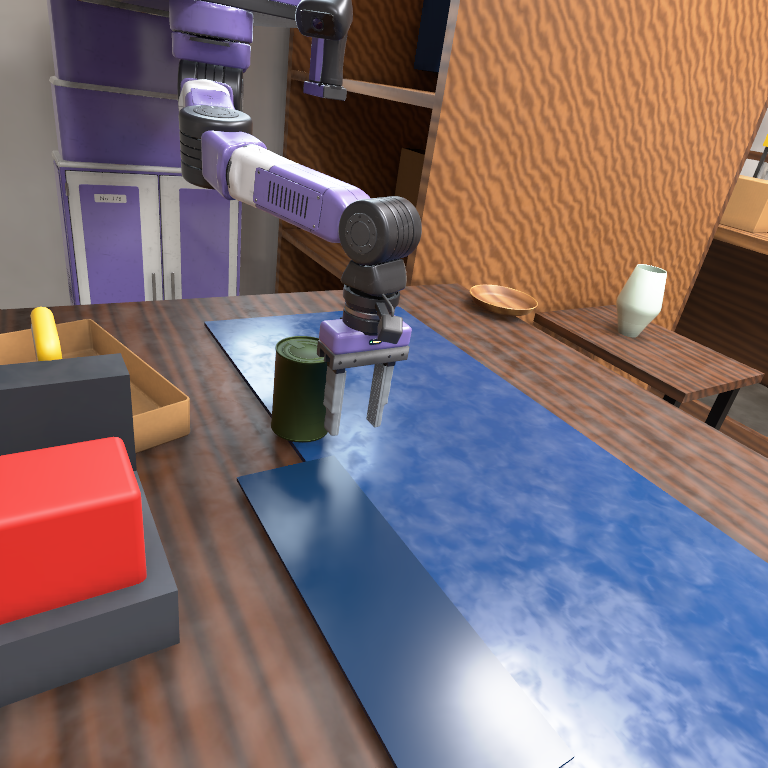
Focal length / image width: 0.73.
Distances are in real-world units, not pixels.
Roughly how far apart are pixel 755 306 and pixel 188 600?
10.527ft

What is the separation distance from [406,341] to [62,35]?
4.263 ft

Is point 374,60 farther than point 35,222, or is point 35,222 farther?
point 374,60

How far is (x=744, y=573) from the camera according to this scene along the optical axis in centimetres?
71.2

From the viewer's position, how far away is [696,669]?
574mm

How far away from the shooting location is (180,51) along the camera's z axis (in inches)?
41.40

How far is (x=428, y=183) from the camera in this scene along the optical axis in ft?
4.79

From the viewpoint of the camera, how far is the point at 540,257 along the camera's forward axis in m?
1.81

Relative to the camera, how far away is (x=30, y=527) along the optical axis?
417 millimetres

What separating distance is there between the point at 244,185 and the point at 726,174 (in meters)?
2.08

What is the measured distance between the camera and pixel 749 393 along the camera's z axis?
324.9cm

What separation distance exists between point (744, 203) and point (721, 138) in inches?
22.28

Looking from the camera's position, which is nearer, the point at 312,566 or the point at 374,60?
the point at 312,566

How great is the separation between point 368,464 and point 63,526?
429mm

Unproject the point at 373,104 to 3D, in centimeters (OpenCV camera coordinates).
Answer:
(-4.2, -110.8, 224.9)

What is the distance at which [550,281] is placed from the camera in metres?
1.89

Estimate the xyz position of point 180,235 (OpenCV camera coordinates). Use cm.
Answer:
(-61.6, -45.0, 171.8)

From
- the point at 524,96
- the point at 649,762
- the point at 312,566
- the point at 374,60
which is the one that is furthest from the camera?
the point at 374,60

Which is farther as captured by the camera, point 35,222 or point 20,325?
point 35,222

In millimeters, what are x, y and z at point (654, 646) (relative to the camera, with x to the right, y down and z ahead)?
(282, 274, 592)

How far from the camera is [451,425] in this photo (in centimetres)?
92.4

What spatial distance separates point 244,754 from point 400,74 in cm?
236.1

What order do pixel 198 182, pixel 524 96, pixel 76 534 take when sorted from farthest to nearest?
pixel 524 96 → pixel 198 182 → pixel 76 534
